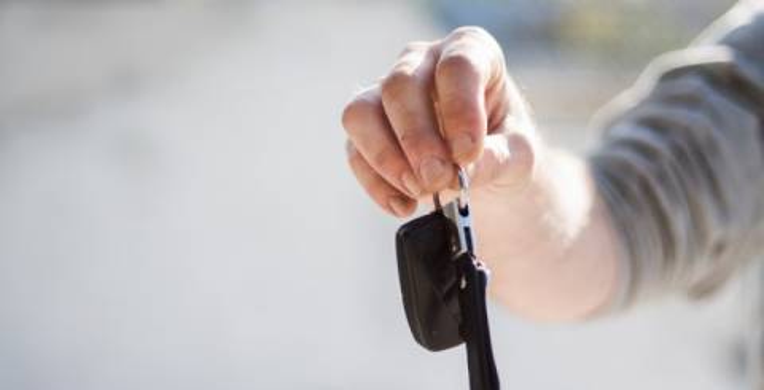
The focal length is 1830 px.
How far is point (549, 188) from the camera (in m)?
1.231
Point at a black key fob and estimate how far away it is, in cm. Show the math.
Position in the image: (430, 280)
Endpoints: (424, 215), (436, 349)
Size in pixels = √((436 - 424)² + (349 - 215)²) = 135 px
Physical size ≈ 6.5 cm
Distance from the camera = focal length · physical size / size in pixels = 1830 · 6.5 / 135 = 88.1 cm
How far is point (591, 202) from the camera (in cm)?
132.2
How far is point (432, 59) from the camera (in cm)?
95.2
